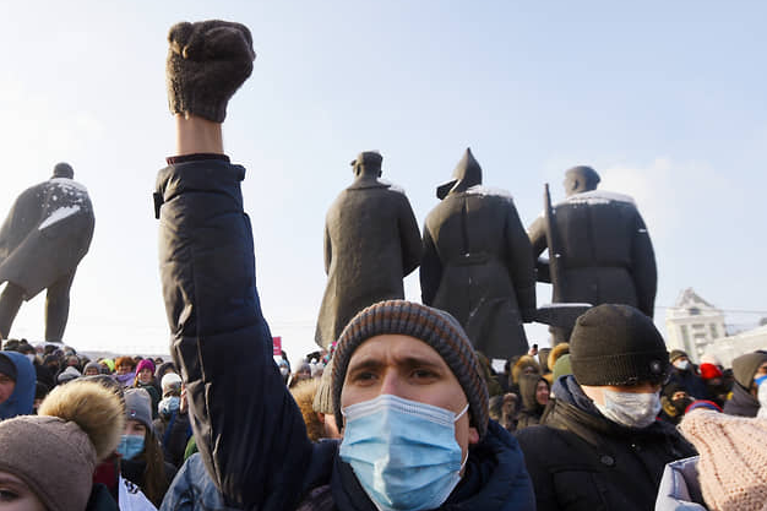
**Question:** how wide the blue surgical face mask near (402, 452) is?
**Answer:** approx. 17.0 centimetres

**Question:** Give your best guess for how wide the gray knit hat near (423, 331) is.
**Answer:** approx. 19.6 centimetres

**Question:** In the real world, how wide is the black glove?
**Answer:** approx. 10.2 centimetres

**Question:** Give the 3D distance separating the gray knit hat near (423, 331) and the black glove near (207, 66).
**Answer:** approx. 43.5 centimetres

